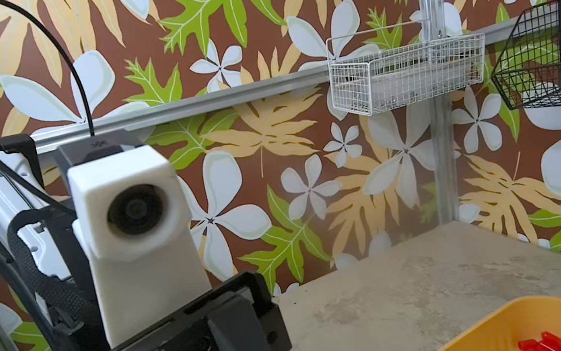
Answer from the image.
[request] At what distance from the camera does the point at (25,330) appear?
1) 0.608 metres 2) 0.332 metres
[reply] 1
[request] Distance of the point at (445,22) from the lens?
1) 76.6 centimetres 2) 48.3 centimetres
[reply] 1
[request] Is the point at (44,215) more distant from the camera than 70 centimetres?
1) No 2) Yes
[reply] 1
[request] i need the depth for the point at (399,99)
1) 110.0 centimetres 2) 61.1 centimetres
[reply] 2
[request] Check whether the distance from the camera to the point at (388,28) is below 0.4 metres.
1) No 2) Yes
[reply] 1
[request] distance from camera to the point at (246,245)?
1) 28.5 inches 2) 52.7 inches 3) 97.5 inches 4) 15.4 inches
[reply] 1
